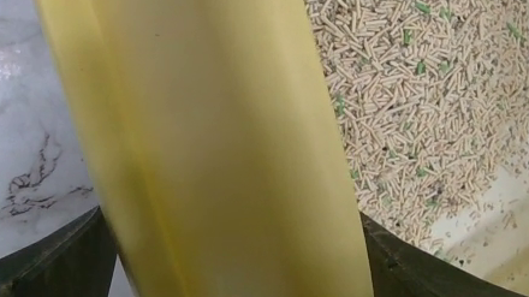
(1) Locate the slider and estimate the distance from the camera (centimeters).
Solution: No slider visible
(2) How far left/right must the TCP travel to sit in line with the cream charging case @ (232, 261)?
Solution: No cream charging case in view
